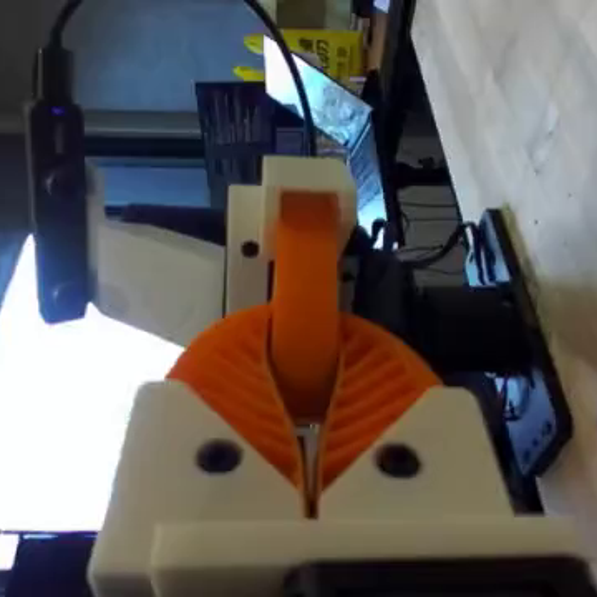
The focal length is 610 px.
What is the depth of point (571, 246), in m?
0.361
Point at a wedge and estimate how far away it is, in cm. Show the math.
Position in the image: (309, 264)
Opposite edges: (271, 306), (339, 307)
Apparent span = sqrt((339 - 271)^2 + (307 - 306)^2) = 68 px
Real span: about 1.7 cm
Distance = focal length * real span / apparent span = 610 * 1.7 / 68 = 15.2 cm
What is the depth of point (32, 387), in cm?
258.0
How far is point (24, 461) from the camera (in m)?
2.382
